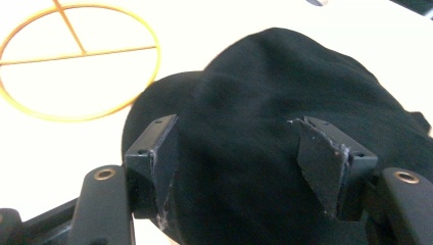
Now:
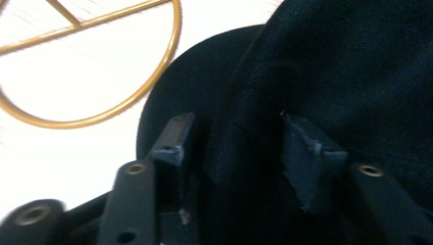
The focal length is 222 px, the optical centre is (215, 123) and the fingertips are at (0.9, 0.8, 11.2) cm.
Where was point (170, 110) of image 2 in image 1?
[156, 112]
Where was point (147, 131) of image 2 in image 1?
[132, 132]
